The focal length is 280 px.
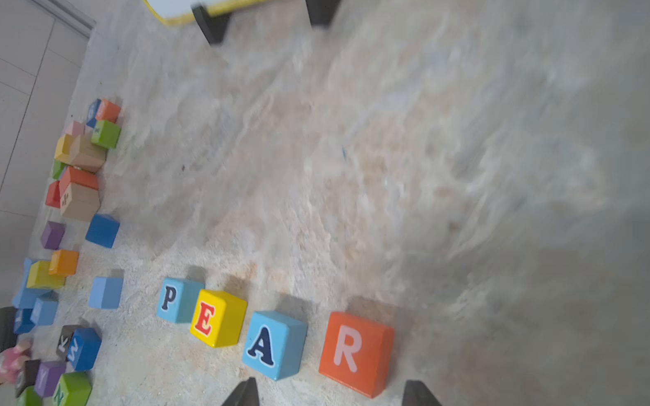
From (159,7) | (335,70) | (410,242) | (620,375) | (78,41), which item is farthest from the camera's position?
(78,41)

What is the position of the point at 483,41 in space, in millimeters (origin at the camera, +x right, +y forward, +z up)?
(82, 152, 77)

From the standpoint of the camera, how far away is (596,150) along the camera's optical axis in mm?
113

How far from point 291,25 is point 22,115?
65.4cm

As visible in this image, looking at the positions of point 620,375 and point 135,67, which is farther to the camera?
point 135,67

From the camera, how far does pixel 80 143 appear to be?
38.1cm

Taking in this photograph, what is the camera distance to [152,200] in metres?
0.30

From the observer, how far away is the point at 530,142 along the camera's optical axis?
0.13 meters

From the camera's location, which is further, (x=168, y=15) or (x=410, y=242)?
(x=168, y=15)

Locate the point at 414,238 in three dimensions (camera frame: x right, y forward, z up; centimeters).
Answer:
(4.6, 14.2, -1.8)

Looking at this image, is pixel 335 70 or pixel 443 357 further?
pixel 335 70

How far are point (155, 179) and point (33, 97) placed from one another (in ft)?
1.68

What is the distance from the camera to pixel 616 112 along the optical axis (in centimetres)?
11.4

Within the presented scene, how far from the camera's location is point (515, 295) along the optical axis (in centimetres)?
11.2

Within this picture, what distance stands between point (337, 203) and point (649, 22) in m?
0.15

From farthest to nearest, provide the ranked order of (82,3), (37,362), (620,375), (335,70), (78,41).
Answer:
1. (78,41)
2. (82,3)
3. (37,362)
4. (335,70)
5. (620,375)

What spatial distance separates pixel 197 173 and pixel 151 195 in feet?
0.26

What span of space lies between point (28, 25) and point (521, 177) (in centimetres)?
85.6

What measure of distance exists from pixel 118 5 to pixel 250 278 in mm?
604

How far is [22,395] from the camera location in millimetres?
326

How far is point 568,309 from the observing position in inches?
4.02

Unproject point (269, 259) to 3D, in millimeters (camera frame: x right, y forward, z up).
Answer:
(-38, 191, -38)

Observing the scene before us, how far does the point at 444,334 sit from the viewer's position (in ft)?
0.40
